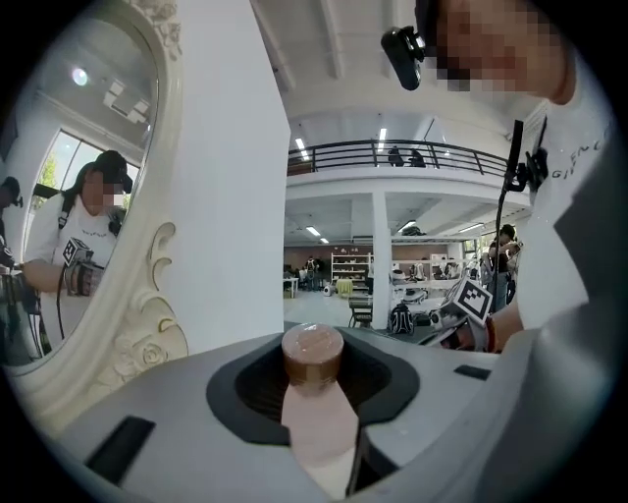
the depth at the surface at (378, 271) (inches)?
Answer:
Approx. 89.5 inches
Guess how far the surface at (375, 233) is from the lens. (in inches)
Answer:
Approx. 90.7 inches
Is the distance from the camera to the surface at (201, 286) greater than the distance to the surface at (352, 340)?
Answer:
Yes
Which one is more distant from the lens: the surface at (329, 247) or the surface at (258, 189)?
Answer:
The surface at (329, 247)
Has the surface at (200, 189) got more than 19 inches of space between it and the camera?
Answer:
No
